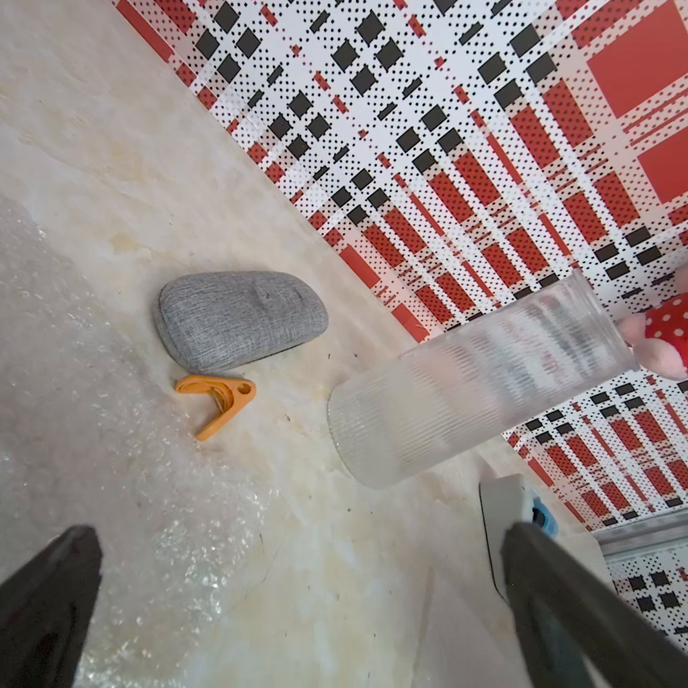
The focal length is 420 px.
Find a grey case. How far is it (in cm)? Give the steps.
Location: (227, 318)
Opposite edges: (225, 272), (255, 359)
Size in the image = √((255 − 225)² + (359 − 272)²) = 92 px
True size ≈ 5.7 cm
Distance from the camera = focal length × true size ÷ size in the image = 420 × 5.7 ÷ 92 = 26.0 cm
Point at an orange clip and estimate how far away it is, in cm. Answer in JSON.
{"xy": [231, 392], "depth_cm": 26.1}
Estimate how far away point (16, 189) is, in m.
0.234
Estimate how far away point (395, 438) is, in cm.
31.3
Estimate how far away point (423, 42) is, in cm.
42.7
